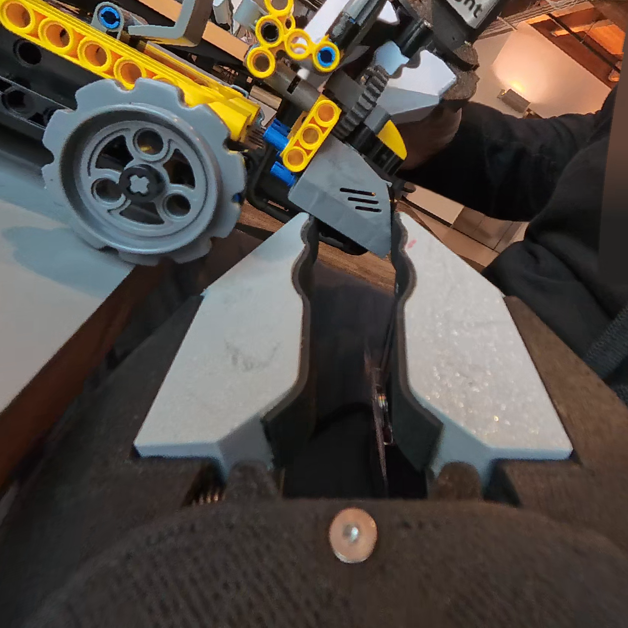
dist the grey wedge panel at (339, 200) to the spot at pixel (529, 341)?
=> 7.0 centimetres
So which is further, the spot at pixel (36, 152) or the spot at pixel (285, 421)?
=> the spot at pixel (36, 152)
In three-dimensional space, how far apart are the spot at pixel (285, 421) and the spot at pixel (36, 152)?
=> 10.8 centimetres
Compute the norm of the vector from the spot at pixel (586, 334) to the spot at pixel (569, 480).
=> 19.3 centimetres
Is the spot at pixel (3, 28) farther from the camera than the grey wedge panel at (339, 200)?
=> no
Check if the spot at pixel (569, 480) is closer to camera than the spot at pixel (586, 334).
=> yes
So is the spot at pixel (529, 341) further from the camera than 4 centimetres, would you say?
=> yes
